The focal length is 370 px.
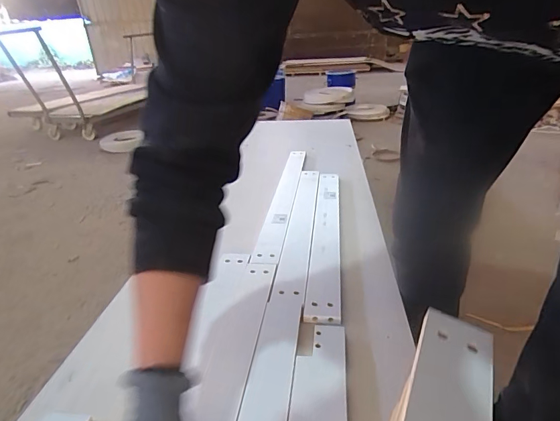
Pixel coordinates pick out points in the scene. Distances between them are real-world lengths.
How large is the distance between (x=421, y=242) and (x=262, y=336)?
0.312 meters

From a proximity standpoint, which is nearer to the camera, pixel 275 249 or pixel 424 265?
pixel 424 265

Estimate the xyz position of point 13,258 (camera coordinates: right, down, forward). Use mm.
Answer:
(-1090, 196, 1533)

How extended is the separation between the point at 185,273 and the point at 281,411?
27.1 cm

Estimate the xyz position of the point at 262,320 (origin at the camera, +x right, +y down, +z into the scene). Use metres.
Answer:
(-0.033, 0.202, 0.690)

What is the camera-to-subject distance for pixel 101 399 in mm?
580

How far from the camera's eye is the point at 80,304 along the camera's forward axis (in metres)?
1.243

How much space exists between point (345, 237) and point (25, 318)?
3.437ft

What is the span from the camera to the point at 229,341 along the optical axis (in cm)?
63.8

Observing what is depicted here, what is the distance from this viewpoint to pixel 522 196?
61.89 inches

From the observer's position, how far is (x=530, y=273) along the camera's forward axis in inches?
56.98

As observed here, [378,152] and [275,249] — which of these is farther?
[378,152]

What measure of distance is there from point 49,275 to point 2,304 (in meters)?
0.172

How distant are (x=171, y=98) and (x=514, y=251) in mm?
1591

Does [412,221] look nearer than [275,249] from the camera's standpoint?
Yes

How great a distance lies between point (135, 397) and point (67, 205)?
77.94 inches

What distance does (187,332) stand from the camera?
374 mm

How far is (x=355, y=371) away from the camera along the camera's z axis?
58.8 cm

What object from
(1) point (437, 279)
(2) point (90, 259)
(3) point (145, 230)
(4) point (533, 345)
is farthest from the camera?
(2) point (90, 259)

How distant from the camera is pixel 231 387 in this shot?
561mm

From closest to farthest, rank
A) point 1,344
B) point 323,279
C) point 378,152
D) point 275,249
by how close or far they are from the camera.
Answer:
point 323,279, point 275,249, point 1,344, point 378,152

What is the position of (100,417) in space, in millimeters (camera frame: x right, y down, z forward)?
(-267, 309, 558)

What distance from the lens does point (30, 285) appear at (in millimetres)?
1359
